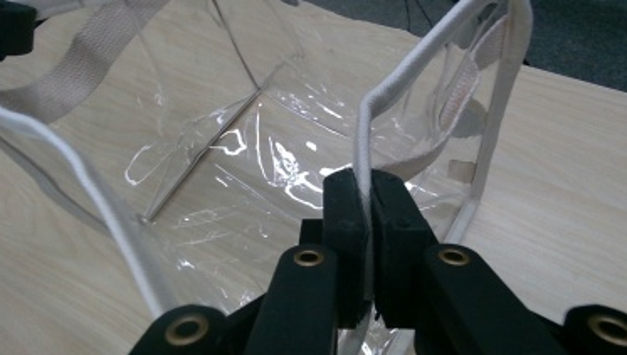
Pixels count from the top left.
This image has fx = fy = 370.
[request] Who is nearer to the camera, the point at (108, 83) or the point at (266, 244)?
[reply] point at (266, 244)
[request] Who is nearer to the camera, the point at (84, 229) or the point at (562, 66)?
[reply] point at (84, 229)
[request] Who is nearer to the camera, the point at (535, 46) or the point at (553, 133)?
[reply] point at (553, 133)
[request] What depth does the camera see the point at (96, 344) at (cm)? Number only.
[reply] 29.5
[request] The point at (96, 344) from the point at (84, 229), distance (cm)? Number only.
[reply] 10.5
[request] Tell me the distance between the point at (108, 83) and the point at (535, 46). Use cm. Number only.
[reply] 122.3
